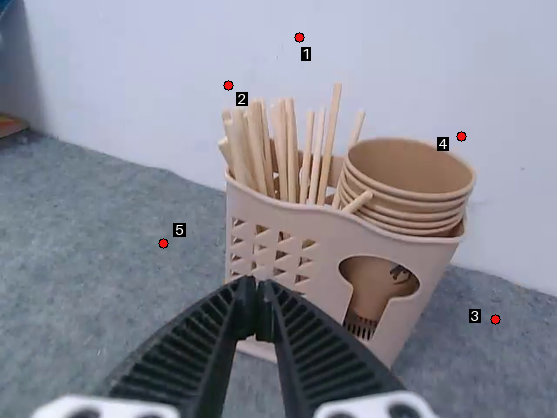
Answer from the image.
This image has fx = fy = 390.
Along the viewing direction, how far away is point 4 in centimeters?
37.7 centimeters
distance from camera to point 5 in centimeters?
38.1 centimeters
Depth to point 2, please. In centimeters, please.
43.0 centimeters
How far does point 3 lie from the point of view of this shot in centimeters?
37.4 centimeters
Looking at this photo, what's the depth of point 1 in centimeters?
37.7 centimeters
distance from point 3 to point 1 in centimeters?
32.7 centimeters
